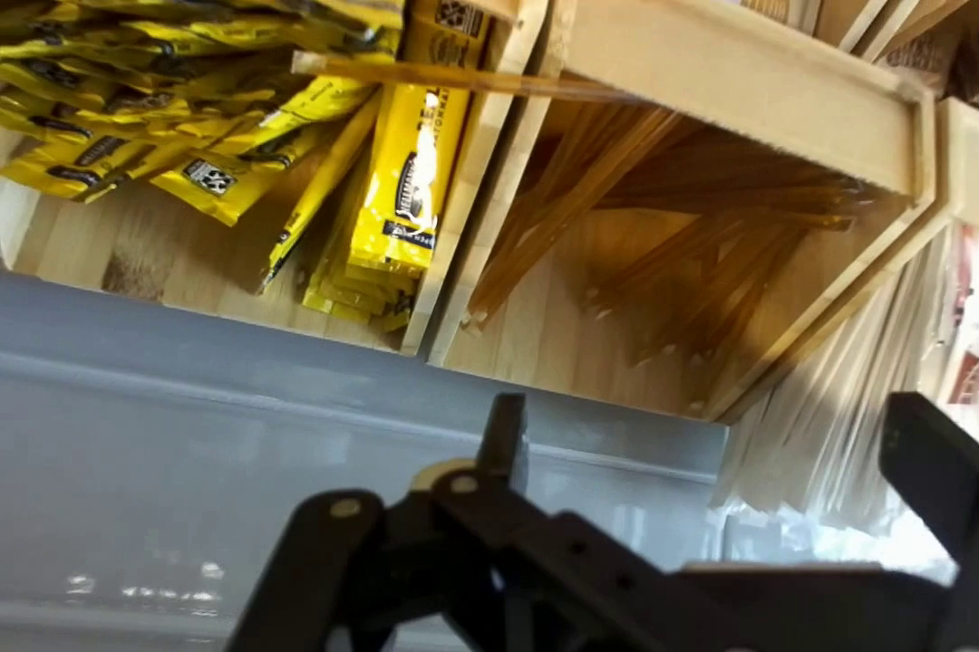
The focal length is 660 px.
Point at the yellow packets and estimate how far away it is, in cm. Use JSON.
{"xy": [227, 119], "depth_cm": 21.9}
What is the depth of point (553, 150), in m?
0.30
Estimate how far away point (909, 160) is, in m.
0.27
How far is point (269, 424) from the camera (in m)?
0.32
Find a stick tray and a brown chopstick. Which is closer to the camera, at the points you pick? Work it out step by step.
Stick tray: at (743, 81), depth ≈ 24.0 cm
Brown chopstick: at (479, 80), depth ≈ 20.4 cm
Comparison: 20.4 < 24.0
Closer: brown chopstick
